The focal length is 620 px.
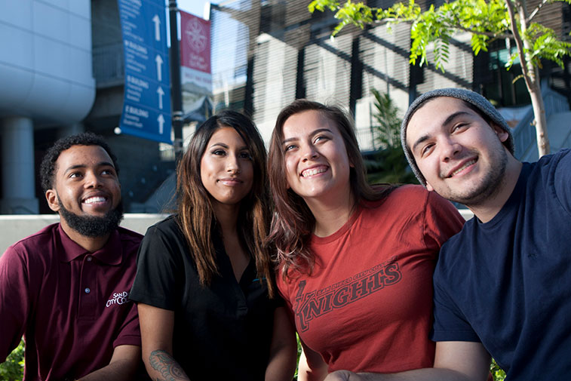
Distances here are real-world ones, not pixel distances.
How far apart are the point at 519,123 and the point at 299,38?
298 inches

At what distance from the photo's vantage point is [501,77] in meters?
18.9

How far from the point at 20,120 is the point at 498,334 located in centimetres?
2439

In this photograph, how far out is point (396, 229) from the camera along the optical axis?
105 inches

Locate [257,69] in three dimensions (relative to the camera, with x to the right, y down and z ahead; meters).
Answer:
(-0.88, -3.76, 19.40)

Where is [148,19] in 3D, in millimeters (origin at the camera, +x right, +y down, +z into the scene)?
(-2139, -2677, 9668)

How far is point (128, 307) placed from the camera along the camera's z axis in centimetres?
313

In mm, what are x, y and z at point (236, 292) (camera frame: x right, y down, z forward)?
(-234, 485, 2922)

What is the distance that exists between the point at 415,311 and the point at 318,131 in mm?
928

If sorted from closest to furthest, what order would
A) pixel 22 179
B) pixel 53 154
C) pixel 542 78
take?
pixel 53 154 → pixel 542 78 → pixel 22 179

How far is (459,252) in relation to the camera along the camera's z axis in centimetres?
245

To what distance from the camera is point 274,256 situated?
3.00 meters

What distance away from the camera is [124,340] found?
2.99m

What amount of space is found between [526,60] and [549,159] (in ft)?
8.63

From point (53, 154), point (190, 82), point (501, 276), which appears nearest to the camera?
point (501, 276)

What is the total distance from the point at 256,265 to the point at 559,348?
140 centimetres

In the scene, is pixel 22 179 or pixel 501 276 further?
pixel 22 179

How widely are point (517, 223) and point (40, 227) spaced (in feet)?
19.8

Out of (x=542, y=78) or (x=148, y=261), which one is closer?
(x=148, y=261)

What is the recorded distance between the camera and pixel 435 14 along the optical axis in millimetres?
4829

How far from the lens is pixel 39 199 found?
99.9ft

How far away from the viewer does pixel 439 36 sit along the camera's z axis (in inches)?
192

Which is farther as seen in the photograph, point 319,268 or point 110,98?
point 110,98
